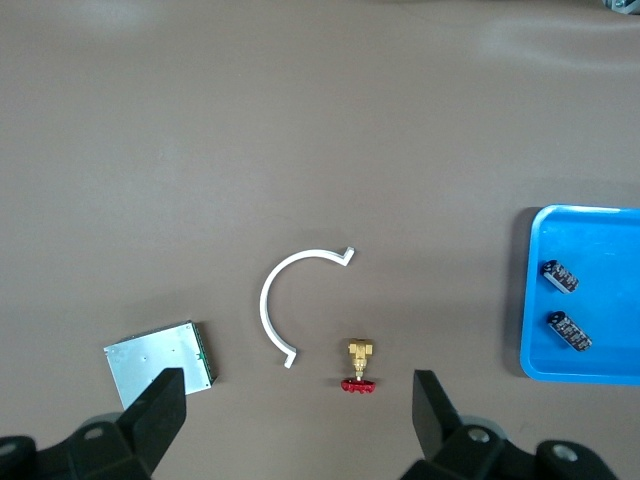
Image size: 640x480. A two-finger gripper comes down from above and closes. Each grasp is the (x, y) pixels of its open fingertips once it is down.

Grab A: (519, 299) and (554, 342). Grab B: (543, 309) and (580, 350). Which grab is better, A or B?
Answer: B

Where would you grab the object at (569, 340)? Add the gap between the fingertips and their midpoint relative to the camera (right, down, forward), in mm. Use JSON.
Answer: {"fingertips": [[551, 340], [574, 318]], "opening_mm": 48, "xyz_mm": [370, 132, 593]}

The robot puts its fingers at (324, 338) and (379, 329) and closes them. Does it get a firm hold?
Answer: No

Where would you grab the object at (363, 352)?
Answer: [[345, 364], [373, 362]]

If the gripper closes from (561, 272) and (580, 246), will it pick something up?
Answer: No

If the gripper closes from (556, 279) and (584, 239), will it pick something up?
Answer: No

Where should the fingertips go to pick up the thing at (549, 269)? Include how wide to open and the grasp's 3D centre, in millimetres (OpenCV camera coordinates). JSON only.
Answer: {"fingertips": [[542, 287], [563, 263]], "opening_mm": 50, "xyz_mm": [351, 48, 588]}

